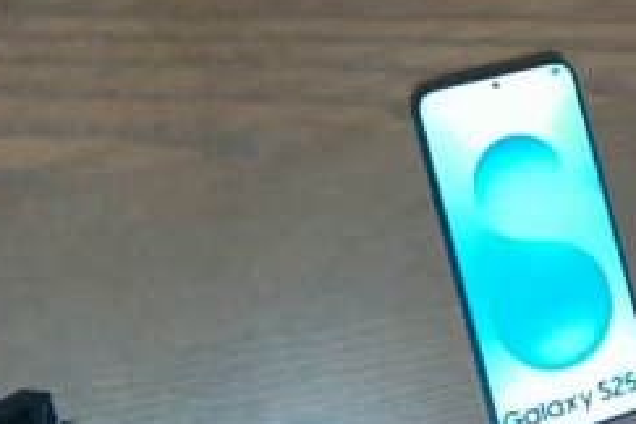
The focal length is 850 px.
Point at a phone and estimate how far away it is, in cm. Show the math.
Pixel: (564, 359)
Edges: (452, 271), (612, 229)
Size in pixels = √((612 - 452)² + (271 - 229)²) = 165 px
Actual size ≈ 7.4 cm
Depth = focal length × actual size / size in pixels = 850 × 7.4 / 165 = 38.1 cm
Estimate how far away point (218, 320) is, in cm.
34.1
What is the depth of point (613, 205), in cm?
38.9
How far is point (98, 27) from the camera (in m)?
0.344
